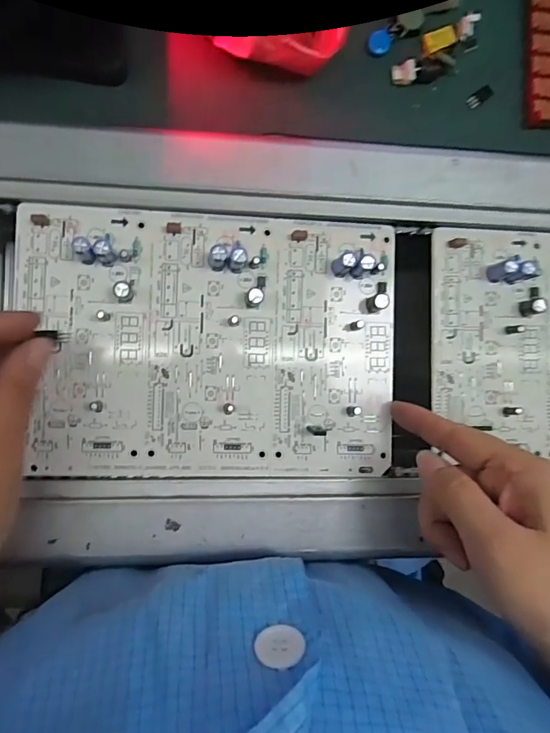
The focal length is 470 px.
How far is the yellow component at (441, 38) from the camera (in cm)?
28.9
